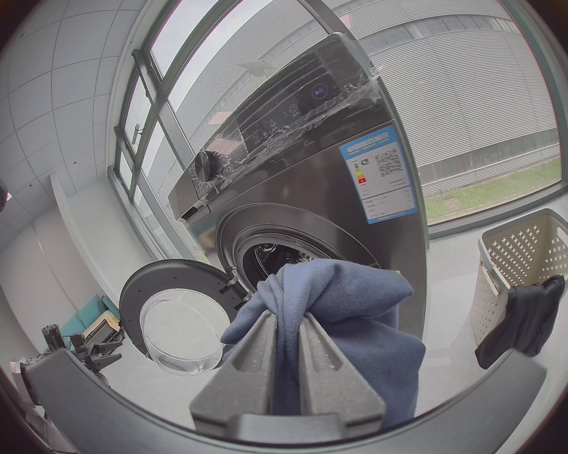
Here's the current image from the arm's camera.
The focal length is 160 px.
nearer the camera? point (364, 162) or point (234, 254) It looks like point (364, 162) is nearer.
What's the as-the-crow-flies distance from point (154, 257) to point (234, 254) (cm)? Roughly 374.3 centimeters in a straight line.
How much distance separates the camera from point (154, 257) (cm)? Its depth is about 295.4 centimeters.
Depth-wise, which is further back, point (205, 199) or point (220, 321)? The farther one is point (220, 321).
